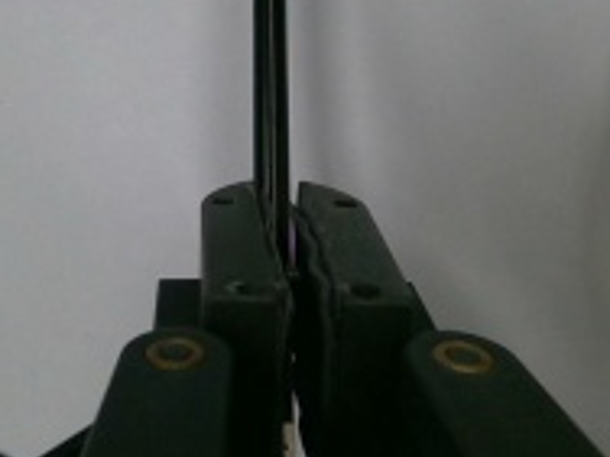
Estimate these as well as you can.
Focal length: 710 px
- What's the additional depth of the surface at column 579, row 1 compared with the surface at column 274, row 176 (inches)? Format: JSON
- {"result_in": 1.7}
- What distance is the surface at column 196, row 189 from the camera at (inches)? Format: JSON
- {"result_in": 5.2}
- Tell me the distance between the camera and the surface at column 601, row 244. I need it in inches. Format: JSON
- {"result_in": 5.3}
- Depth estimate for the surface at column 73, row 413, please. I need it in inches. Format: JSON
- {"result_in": 4.9}
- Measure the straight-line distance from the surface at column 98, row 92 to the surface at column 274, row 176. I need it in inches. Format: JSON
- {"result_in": 2.1}
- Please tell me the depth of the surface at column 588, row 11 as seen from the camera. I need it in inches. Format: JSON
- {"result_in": 5.7}
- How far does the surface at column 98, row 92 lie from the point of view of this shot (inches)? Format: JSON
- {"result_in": 5.3}
